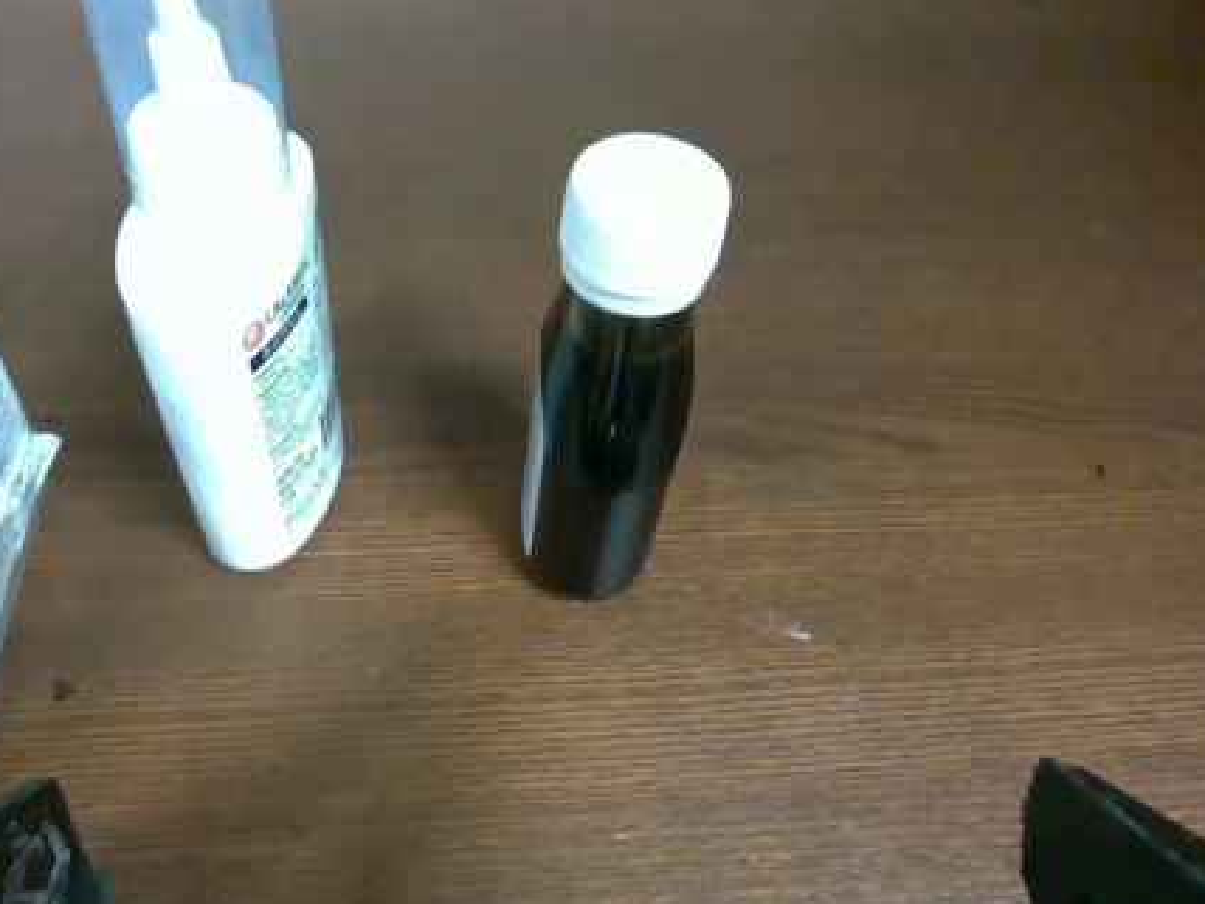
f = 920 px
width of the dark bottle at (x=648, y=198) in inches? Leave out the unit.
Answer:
1.3
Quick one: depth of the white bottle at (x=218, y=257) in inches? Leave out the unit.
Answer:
6.6
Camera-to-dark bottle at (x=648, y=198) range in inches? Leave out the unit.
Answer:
6.4
